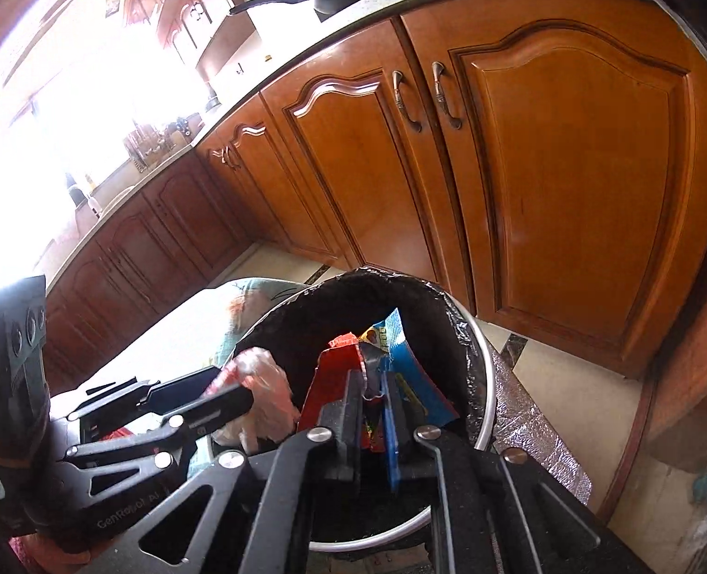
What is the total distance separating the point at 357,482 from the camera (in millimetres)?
64

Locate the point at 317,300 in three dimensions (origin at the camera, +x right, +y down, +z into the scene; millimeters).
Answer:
(-31, 11, 244)

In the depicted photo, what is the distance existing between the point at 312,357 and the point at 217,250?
4.560 ft

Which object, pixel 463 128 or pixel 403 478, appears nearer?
pixel 403 478

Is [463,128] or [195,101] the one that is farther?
[195,101]

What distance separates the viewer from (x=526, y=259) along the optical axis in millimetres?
450

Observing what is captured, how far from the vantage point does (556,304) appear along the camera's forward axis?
455mm

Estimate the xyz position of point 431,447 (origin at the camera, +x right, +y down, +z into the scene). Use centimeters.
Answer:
(2.1, 4.4, 6.7)

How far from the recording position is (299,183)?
0.80 metres

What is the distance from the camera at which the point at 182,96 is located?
1367mm

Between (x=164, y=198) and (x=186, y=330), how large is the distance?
119.8cm

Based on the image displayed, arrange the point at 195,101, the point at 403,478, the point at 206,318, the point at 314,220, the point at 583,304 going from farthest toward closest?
the point at 195,101, the point at 314,220, the point at 583,304, the point at 206,318, the point at 403,478

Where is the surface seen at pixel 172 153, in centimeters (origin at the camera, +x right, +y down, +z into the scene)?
(-109.1, -81.7, 132.3)

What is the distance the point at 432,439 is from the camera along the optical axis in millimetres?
70

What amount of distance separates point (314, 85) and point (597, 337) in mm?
758

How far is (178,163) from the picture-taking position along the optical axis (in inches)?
45.14

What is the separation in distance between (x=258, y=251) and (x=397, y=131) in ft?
3.98

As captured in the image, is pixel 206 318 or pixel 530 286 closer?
pixel 206 318

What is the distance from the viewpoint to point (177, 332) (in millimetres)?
351

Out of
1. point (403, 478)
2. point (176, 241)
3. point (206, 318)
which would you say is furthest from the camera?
point (176, 241)

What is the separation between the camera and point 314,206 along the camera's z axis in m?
0.83

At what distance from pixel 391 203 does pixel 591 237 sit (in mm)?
413

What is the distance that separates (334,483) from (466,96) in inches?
17.29
